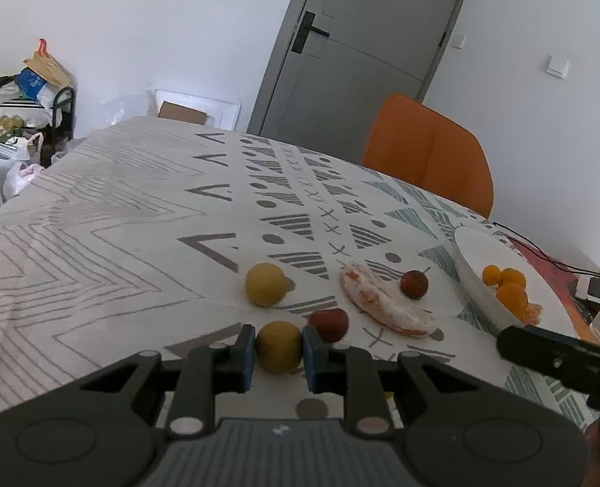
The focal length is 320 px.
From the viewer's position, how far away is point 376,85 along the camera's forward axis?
1.573 m

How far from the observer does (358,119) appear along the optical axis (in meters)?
1.675

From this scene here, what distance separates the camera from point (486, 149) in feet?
3.888

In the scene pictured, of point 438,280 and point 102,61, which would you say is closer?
point 438,280

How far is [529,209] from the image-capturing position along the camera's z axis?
37.35 inches

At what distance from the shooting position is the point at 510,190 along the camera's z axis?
1043 mm

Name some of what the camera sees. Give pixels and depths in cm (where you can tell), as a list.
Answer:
- tablecloth [112, 236]: 19.2 cm
- stem [427, 269]
- dark red fruit [329, 324]: 18.2 cm
- small round yellow-green fruit [278, 347]: 13.1 cm

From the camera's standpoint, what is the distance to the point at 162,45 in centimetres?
126.7

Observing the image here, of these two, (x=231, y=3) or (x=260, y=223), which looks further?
(x=231, y=3)

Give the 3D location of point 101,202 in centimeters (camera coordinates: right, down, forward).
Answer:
(-15.9, -3.5, 21.9)

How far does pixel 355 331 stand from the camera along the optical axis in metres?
0.209

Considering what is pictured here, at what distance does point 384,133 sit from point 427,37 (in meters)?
1.271

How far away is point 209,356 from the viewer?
9.3 centimetres

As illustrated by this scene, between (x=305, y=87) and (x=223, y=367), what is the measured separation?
5.502ft

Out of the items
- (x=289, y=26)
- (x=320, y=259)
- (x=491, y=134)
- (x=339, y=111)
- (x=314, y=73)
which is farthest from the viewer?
(x=339, y=111)

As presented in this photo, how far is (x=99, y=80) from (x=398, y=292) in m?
1.780

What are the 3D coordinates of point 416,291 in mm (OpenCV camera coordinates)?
(102, 40, 261)

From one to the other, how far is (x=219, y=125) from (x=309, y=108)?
486 mm
